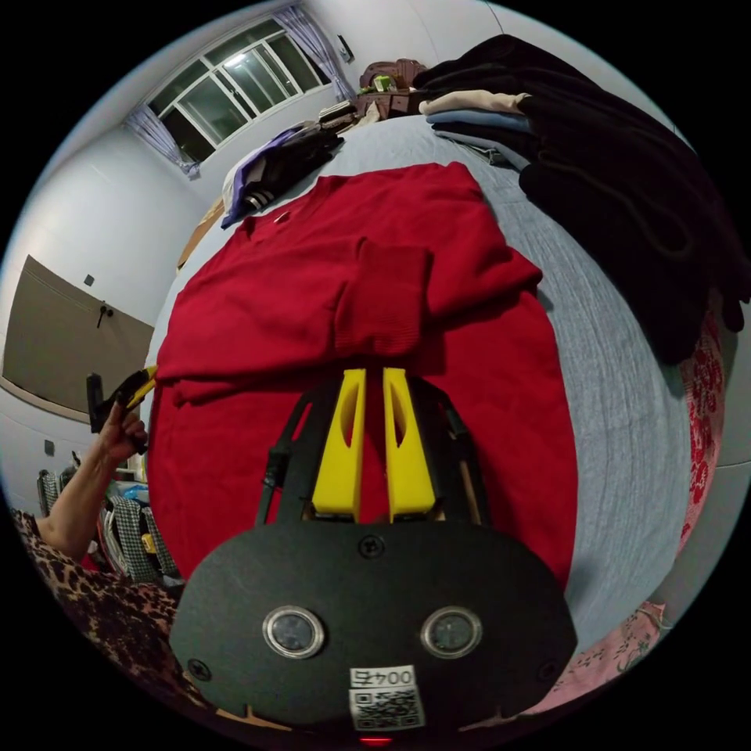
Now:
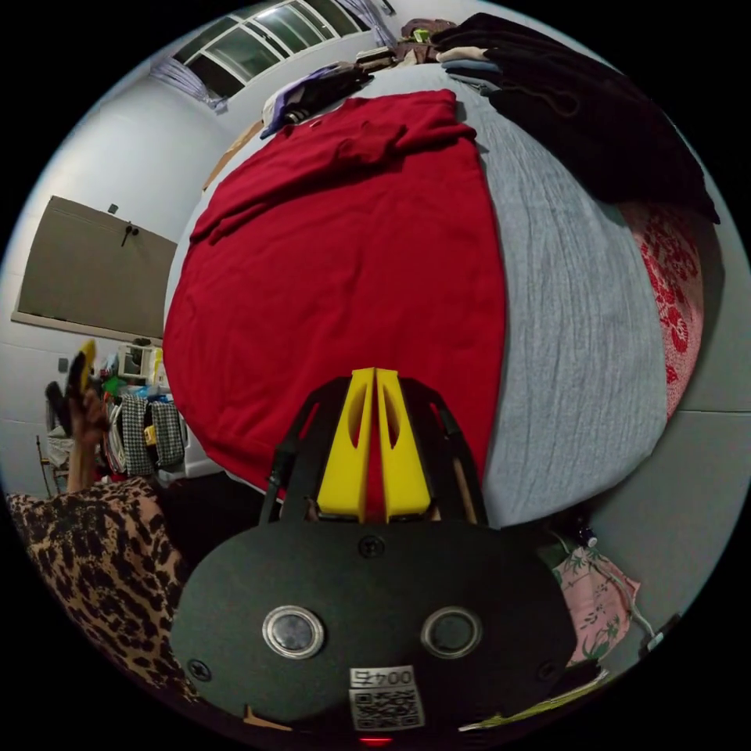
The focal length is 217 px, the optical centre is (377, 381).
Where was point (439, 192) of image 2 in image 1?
[508, 435]
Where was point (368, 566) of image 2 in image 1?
on the gripper
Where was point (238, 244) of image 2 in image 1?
[211, 436]
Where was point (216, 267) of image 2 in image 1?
[190, 454]
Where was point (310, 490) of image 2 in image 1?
on the gripper
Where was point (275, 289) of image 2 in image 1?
hidden
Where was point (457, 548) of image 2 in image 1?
on the gripper
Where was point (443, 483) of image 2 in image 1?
on the gripper
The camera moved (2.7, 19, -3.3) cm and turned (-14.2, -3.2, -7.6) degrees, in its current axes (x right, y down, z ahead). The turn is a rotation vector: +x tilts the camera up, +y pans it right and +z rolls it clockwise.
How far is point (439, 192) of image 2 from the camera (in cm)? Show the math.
In image 1: (508, 435)
Lens distortion: too large to triangulate
Depth by eye ≈ 15.2 cm
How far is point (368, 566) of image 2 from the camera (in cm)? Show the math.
In image 1: it moves with the camera, so can't triangulate
Depth by eye ≈ 4.0 cm
